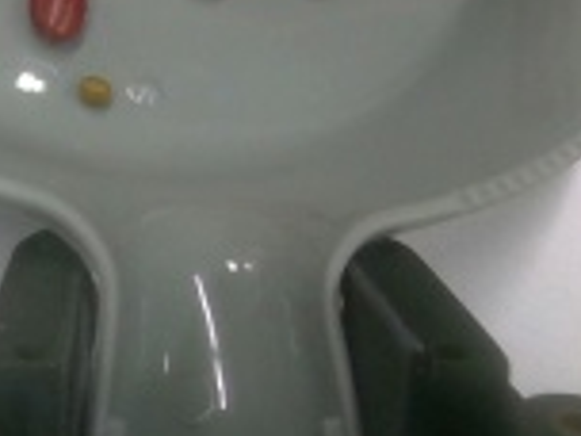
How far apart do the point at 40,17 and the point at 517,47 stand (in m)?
0.072

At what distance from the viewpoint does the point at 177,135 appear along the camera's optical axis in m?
0.116

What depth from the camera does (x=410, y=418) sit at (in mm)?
77

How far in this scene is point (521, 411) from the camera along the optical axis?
0.246 ft

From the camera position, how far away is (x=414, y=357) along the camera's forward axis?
77mm

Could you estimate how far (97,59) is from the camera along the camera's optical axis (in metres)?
0.119

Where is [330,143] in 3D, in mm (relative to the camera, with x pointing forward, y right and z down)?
(120, 5, -10)

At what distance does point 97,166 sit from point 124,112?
12 millimetres

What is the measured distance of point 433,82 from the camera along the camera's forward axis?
0.436ft

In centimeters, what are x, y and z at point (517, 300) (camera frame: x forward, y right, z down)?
(14.5, 3.6, 1.4)

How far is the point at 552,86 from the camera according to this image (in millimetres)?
124

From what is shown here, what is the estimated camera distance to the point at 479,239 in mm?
147

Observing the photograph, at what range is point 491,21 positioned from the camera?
143 millimetres

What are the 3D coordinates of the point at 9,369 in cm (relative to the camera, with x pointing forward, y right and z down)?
(7.0, -2.5, 1.3)
